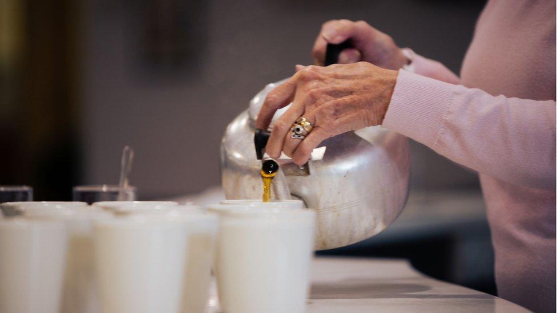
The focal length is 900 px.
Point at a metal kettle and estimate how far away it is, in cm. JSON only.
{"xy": [326, 178], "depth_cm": 109.0}
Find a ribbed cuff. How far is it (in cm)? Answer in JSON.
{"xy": [418, 107], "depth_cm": 109.2}
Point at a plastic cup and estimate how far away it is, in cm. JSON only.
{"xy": [135, 206], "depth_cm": 91.9}
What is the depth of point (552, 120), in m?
1.061
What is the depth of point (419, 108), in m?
1.092
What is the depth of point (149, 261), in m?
0.814
